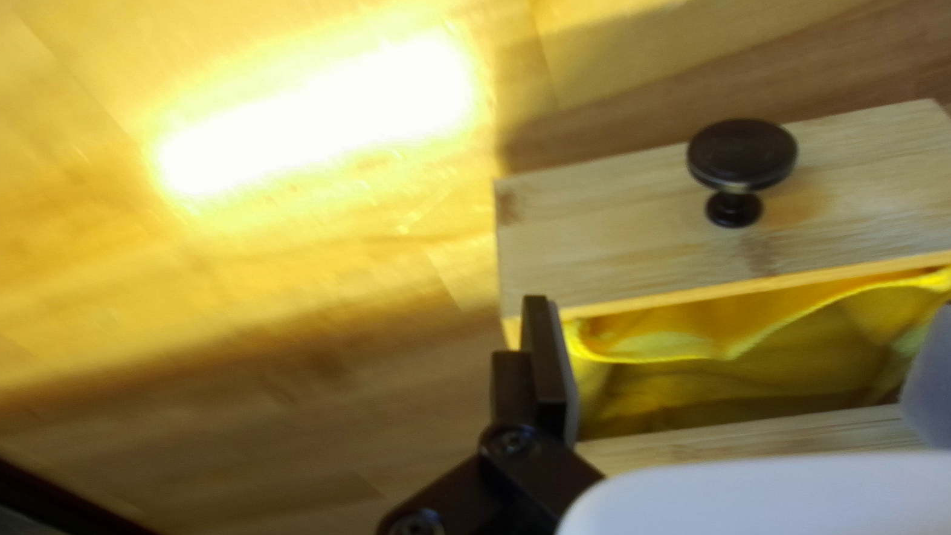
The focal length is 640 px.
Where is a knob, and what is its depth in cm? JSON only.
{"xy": [740, 151], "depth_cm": 18.8}
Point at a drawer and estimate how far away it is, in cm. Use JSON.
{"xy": [773, 310], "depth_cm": 20.8}
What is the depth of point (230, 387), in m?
0.368
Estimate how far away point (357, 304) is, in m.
0.314
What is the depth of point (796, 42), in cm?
21.5
